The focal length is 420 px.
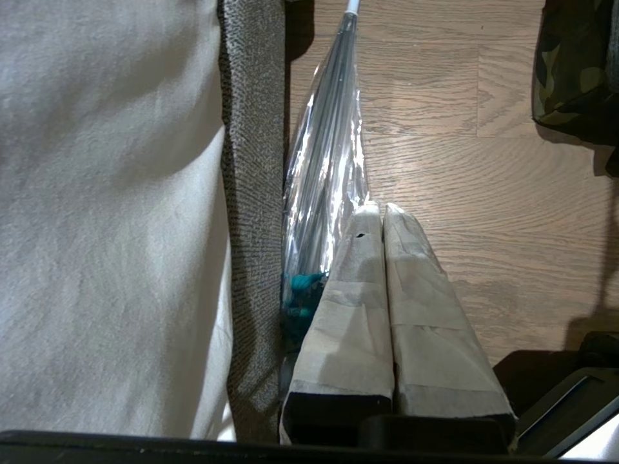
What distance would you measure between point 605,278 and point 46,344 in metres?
0.65

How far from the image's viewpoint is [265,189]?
38.4 centimetres

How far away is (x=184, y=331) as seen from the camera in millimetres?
184

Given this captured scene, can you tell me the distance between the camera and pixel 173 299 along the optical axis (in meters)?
0.18

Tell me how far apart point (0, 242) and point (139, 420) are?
7.9cm

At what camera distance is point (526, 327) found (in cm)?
55.5

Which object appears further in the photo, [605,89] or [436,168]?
[436,168]

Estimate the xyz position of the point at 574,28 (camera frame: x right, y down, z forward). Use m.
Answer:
(0.309, -0.237, 0.463)

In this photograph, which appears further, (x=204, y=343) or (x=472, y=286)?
(x=472, y=286)

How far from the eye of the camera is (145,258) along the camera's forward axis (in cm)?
16.4

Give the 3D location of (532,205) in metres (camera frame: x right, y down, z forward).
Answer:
(0.312, -0.037, 0.557)

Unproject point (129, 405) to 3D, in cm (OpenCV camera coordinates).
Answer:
(-6.0, 5.9, 14.5)

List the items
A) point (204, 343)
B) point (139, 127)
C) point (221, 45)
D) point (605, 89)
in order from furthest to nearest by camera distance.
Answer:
point (605, 89), point (221, 45), point (204, 343), point (139, 127)

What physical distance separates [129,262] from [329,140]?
0.44 meters

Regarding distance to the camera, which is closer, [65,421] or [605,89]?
[65,421]

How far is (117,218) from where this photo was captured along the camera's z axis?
152 millimetres

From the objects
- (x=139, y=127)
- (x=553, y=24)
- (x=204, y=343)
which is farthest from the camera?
(x=553, y=24)

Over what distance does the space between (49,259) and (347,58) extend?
52.9 cm

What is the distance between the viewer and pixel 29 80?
11.1 centimetres

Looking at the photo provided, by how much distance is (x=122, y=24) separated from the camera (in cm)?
14.8

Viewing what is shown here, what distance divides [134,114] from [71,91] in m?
0.04

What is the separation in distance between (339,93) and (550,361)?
472 millimetres

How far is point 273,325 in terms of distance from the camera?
420mm
